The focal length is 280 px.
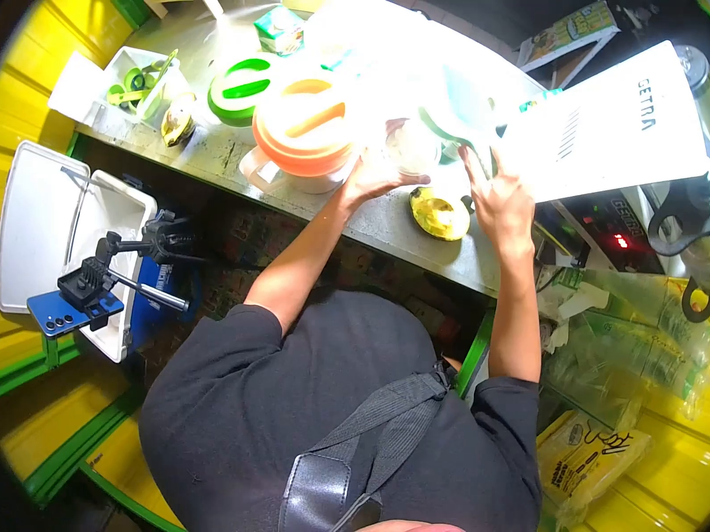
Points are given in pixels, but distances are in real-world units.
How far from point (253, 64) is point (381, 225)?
374 millimetres

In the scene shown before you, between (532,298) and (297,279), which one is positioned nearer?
(532,298)

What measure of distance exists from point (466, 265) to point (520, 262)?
0.253 metres

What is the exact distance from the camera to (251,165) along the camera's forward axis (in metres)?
0.302

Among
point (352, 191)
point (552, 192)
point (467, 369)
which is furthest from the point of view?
point (467, 369)

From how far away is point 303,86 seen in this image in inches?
10.59

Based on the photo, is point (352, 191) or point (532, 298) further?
point (352, 191)

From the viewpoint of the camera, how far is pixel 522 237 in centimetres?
27.9

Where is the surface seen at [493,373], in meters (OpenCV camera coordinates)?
(0.206, 0.165, 0.352)

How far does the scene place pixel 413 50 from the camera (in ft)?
1.439

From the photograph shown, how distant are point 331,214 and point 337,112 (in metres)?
0.154

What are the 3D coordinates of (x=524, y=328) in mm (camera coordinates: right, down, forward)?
(218, 84, 300)

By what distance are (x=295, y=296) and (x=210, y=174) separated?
0.311 meters

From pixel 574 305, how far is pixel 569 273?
0.320 feet

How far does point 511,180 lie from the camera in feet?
0.849

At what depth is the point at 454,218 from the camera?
0.484m

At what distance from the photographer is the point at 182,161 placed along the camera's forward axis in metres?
0.458

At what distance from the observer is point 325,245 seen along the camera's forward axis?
407mm

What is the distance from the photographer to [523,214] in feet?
0.895

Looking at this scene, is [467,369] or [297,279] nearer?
[297,279]

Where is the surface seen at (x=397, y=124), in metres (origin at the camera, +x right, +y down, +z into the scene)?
(0.062, -0.218, 0.377)

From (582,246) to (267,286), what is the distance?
546 millimetres

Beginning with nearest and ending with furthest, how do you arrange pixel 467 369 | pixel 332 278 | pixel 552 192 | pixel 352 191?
pixel 552 192
pixel 352 191
pixel 467 369
pixel 332 278
